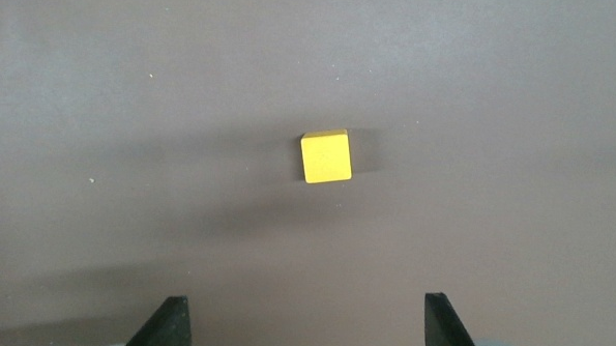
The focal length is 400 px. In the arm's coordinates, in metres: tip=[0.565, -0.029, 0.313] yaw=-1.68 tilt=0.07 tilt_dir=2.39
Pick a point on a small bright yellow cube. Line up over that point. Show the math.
Small bright yellow cube: pixel (325, 149)
Going straight down, the gripper lands at: (332, 165)
Gap right in the image ≈ -0.008 m
Gap up in the image ≈ 0.017 m
Image right, in the arm's axes = (cos(yaw), sin(yaw)) = (cos(-1.68), sin(-1.68)) = (-0.109, -0.994)
Image up, in the arm's axes = (-sin(yaw), cos(yaw)) = (0.994, -0.109)
Move = gap right · image right + gap up · image up = -0.008 · (-0.109, -0.994) + 0.017 · (0.994, -0.109) = (0.018, 0.006) m
Target = tip + move = (0.565, -0.029) + (0.018, 0.006) = (0.583, -0.023) m
Length of the move = √(0.018² + 0.006²) = 0.019 m
Already lined up (within 0.02 m)? 0.019 < 0.02, so yes
